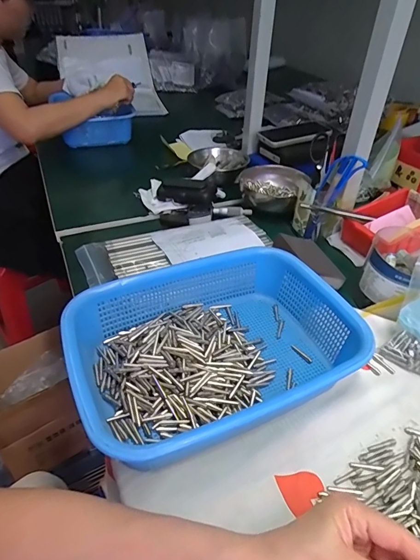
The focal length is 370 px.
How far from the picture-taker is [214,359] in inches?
15.98

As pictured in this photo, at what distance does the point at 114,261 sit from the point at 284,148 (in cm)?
43.4

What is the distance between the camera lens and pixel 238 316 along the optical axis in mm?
477

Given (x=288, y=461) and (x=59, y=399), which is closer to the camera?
(x=288, y=461)

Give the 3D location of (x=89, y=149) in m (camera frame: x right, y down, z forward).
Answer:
(-0.304, -0.327, 0.929)

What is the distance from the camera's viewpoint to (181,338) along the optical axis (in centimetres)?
41.7

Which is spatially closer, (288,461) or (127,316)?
(288,461)

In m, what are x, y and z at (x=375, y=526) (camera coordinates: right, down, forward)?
(0.105, 0.157, 0.236)

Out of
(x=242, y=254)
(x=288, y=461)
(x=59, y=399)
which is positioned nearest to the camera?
(x=288, y=461)

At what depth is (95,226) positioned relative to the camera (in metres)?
0.622

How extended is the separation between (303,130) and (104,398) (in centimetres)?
73.1

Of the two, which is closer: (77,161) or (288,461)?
(288,461)

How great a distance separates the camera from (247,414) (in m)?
0.298

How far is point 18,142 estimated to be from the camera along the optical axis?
86.9 centimetres

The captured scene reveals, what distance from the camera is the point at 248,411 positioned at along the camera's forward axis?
0.300 metres

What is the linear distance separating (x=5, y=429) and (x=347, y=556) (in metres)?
0.681

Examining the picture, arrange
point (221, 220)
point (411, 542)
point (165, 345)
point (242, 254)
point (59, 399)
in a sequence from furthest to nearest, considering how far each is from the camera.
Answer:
point (59, 399), point (221, 220), point (242, 254), point (165, 345), point (411, 542)

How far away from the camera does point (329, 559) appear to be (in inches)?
8.69

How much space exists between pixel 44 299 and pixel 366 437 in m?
1.459

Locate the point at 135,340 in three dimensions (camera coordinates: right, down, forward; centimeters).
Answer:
(-8.5, 6.9, 42.3)

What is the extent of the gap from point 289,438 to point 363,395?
3.94 inches

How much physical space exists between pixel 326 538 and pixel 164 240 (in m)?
0.434

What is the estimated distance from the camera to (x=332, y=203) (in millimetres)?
582
